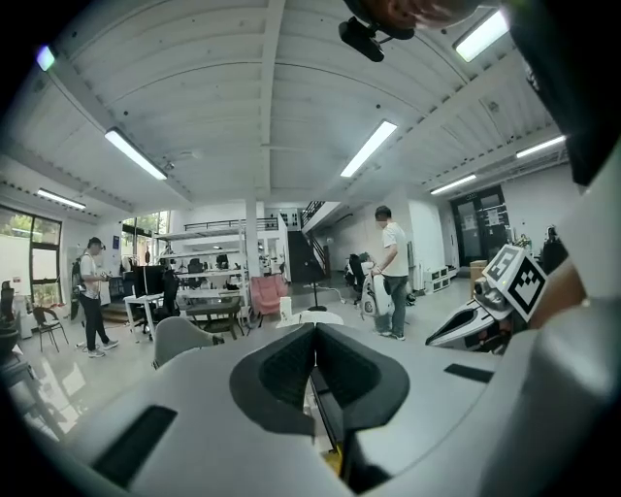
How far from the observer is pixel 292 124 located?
157.3cm

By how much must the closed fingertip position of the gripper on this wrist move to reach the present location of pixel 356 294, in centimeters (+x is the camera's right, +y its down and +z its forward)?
(114.0, 111.0, 358.4)

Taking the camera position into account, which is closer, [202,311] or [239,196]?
[202,311]

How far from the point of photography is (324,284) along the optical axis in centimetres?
427.4

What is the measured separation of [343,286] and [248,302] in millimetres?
2401

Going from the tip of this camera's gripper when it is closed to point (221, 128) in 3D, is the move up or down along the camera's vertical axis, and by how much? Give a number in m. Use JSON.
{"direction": "up", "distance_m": 1.632}

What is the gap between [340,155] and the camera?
2293 mm

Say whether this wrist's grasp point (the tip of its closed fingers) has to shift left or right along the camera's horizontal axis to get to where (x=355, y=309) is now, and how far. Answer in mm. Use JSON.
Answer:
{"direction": "right", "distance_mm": 882}

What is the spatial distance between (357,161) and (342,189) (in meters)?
1.828

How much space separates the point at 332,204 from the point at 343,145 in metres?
2.524

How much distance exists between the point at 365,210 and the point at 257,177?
3.607m

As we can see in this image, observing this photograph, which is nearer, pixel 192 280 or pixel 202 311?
pixel 202 311

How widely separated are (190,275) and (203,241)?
555.7 centimetres

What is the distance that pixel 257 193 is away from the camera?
3.178 meters

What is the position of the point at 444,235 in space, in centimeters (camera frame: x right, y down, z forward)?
(438.7, -50.2, 391.3)

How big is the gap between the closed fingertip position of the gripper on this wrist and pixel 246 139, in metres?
2.461

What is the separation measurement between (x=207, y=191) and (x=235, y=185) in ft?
2.410

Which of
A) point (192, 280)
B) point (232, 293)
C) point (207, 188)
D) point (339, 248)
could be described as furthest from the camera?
point (339, 248)

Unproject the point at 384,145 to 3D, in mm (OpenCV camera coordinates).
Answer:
(1187, -1746, 1984)

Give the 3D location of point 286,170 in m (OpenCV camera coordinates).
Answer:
(-0.509, -1.563, 2.633)

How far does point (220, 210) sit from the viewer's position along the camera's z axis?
680.7 cm

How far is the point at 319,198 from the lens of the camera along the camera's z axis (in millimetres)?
3628

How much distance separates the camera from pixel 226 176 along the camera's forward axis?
8.083 ft

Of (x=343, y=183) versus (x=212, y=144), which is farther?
(x=343, y=183)

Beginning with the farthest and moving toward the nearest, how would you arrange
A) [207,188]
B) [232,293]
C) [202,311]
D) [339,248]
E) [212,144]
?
[339,248] > [207,188] > [232,293] > [212,144] > [202,311]

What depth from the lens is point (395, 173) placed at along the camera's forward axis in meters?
2.823

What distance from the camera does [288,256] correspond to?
531.1cm
